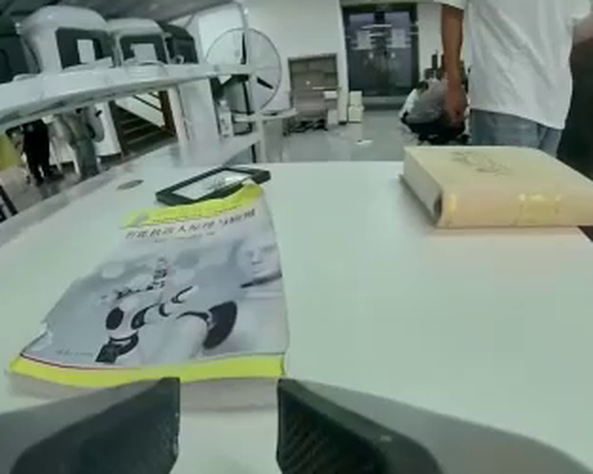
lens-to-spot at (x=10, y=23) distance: 0.385m
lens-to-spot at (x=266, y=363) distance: 0.151m
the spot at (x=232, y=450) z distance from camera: 0.115m
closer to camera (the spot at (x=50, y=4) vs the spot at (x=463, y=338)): the spot at (x=463, y=338)
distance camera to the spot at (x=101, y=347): 0.153m
